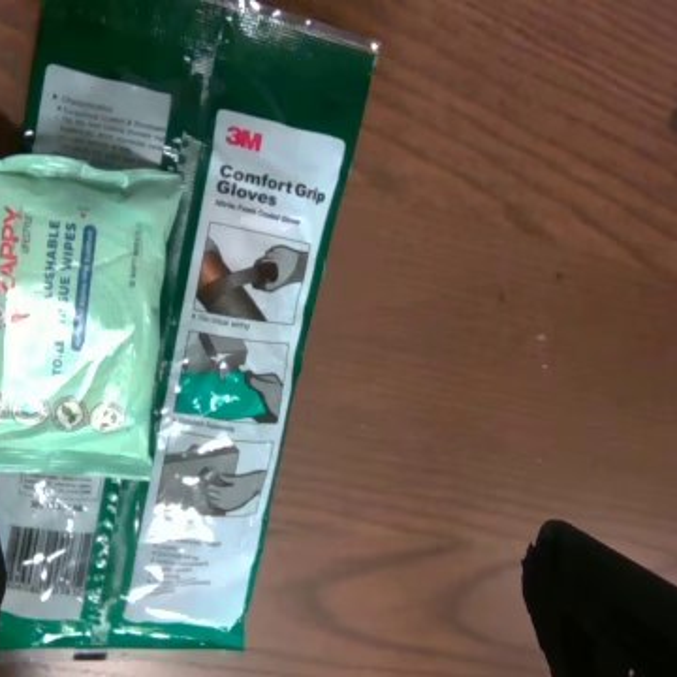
If a tracker's offset is estimated x minus true x (rightward positive), and it put the estimate on the light green wipes pack at 74,219 when the truth was the long dark green glove pack at 207,91, is the offset negative or positive?
Negative.
Is it wrong to say that the long dark green glove pack at 207,91 sits left of the light green wipes pack at 74,219 from the camera's point of view?
Yes.
